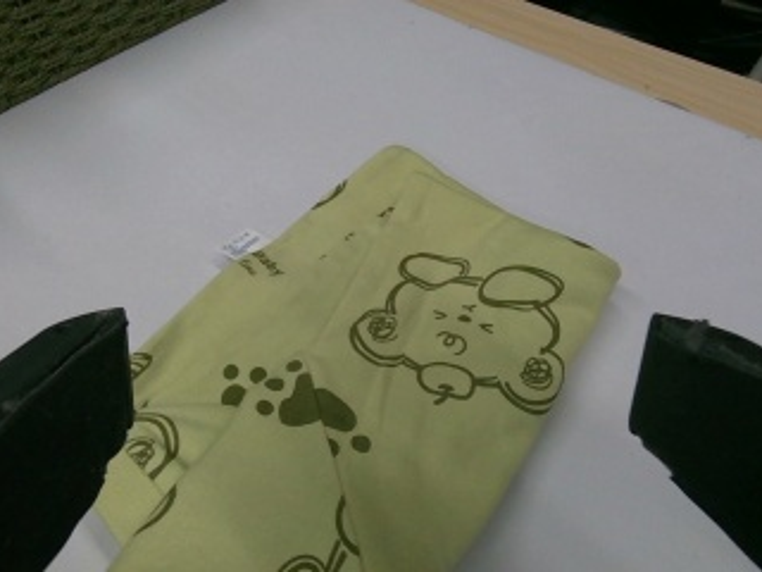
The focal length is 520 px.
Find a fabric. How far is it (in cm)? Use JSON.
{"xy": [351, 375], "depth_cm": 20.3}
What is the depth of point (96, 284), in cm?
27.2
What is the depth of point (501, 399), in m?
0.20
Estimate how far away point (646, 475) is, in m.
0.20
